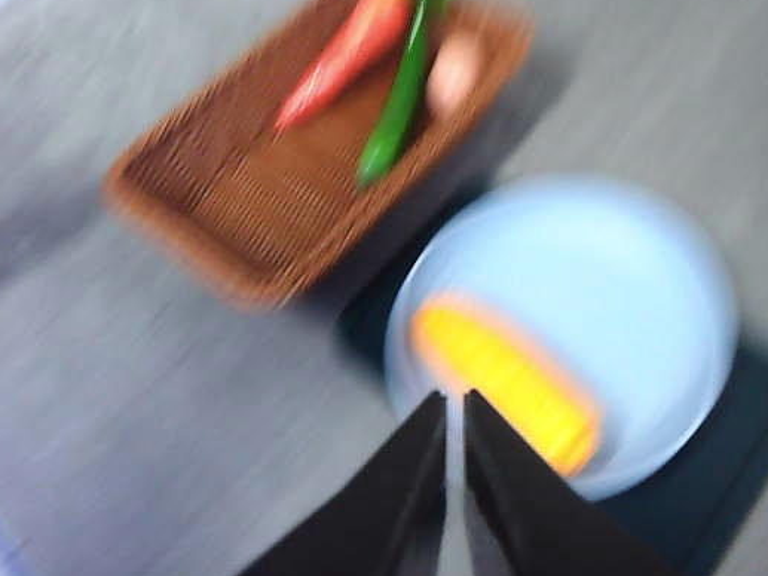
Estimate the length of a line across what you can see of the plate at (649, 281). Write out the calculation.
Physical span: about 19.2 cm
Edge pixels: (419, 257), (719, 390)
Span in the image = sqrt((719 - 419)^2 + (390 - 257)^2) = 328 px
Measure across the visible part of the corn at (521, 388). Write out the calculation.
Physical span: about 13.2 cm
Edge pixels: (417, 309), (597, 446)
Span in the image = sqrt((597 - 417)^2 + (446 - 309)^2) = 226 px
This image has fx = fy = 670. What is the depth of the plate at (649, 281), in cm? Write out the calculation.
Depth = focal length * physical span / span in the image = 670 * 19.2 / 328 = 39.2 cm
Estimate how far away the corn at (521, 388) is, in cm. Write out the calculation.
Depth = focal length * physical span / span in the image = 670 * 13.2 / 226 = 39.1 cm
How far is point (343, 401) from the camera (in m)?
0.422
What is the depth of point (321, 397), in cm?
42.6
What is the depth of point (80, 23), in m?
0.699
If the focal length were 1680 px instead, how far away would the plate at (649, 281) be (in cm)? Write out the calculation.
Depth = focal length * physical span / span in the image = 1680 * 19.2 / 328 = 98.3 cm
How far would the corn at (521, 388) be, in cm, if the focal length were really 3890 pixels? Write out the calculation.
Depth = focal length * physical span / span in the image = 3890 * 13.2 / 226 = 227.2 cm
